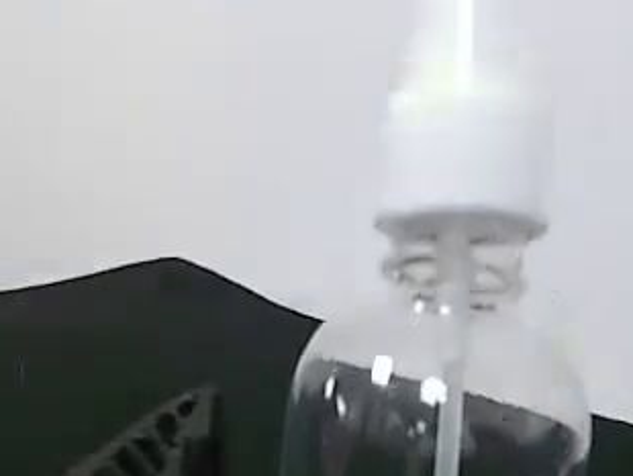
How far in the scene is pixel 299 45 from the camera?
1.657 feet

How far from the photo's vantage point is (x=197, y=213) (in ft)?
1.857

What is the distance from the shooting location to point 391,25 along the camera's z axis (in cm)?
46.5

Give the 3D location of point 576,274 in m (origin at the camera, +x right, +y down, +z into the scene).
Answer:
(0.114, 0.016, 0.406)

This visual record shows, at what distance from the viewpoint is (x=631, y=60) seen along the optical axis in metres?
0.387

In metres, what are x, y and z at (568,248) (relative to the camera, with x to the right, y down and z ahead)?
(0.111, 0.005, 0.409)

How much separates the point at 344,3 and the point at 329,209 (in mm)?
108

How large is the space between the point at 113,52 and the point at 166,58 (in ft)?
0.171

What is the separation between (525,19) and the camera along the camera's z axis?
41.7 centimetres

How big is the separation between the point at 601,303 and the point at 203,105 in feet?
0.883

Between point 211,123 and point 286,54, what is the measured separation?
0.233 feet

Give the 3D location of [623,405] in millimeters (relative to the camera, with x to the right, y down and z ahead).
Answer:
(130, 71, 394)

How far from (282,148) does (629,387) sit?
0.741 feet

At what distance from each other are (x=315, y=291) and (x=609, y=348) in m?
0.167

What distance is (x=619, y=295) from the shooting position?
39.4 cm

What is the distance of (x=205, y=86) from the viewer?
554mm

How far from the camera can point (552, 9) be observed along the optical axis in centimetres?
40.9

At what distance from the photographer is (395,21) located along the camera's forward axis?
1.520 feet
